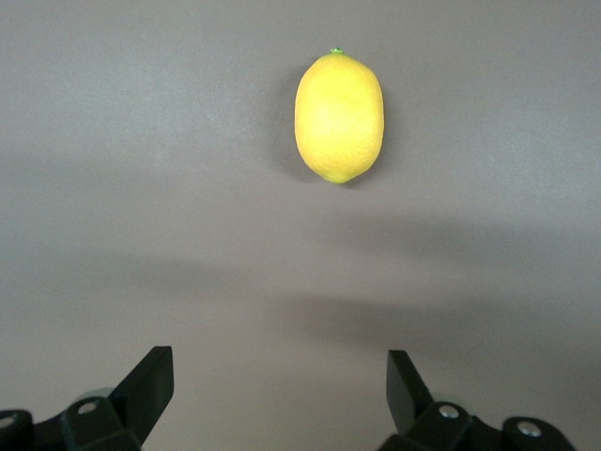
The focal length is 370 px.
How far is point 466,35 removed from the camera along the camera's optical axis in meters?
0.27

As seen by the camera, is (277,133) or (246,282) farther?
(246,282)

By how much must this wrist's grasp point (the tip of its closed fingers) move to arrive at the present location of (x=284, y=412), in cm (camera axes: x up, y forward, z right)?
(-10.3, 16.4, -0.7)

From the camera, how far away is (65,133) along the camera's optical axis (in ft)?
0.96

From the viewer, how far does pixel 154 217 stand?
30.3 cm

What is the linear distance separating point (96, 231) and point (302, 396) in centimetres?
23.0

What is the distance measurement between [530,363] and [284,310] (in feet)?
0.71

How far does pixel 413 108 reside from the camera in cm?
28.1

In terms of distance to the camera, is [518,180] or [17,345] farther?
[17,345]

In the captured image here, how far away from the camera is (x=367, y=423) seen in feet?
1.07

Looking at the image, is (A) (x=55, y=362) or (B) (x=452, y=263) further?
(A) (x=55, y=362)

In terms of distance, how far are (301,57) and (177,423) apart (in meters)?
0.34

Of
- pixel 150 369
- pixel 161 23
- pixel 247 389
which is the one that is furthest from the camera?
pixel 247 389

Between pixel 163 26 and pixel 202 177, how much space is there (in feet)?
0.39

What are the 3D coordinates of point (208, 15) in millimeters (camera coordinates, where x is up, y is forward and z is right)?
(163, 275, -73)

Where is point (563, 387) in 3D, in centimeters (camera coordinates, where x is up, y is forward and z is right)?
(-13.8, 31.4, 22.7)

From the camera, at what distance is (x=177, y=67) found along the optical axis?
28.2cm

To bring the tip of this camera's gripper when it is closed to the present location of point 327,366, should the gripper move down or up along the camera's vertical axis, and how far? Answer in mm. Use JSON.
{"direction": "down", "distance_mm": 59}

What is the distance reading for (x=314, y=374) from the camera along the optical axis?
0.32m

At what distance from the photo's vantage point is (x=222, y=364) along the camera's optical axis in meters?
0.32

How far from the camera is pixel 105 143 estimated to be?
0.29 metres

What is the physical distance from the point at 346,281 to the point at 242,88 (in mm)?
176

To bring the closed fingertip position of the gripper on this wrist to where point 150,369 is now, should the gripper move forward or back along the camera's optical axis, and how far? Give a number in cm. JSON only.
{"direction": "back", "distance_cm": 3.6}

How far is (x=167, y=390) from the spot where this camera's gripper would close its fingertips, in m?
0.05

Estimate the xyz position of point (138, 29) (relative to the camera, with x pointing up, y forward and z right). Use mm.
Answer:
(154, 279, -127)

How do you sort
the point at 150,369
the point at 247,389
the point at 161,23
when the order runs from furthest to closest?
the point at 247,389 → the point at 161,23 → the point at 150,369

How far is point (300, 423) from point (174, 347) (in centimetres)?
13.4
